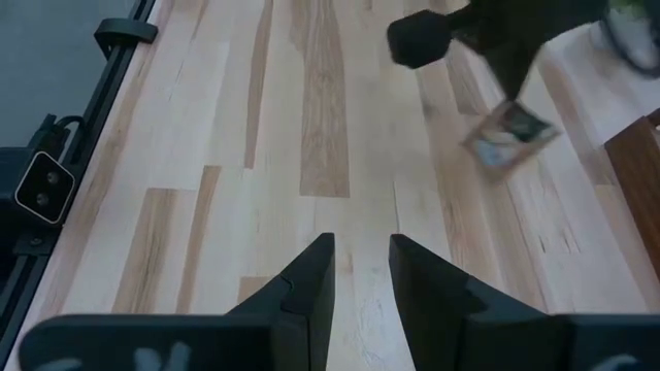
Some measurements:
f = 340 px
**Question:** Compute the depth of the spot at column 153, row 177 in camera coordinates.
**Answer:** 29.1 cm

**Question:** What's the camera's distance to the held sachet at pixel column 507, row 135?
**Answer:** 31.2 cm

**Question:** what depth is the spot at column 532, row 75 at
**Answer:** 43.3 cm

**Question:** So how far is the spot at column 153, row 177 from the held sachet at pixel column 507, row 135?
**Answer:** 32.4 cm

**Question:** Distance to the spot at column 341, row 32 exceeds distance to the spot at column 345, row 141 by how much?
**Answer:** 8.6 cm

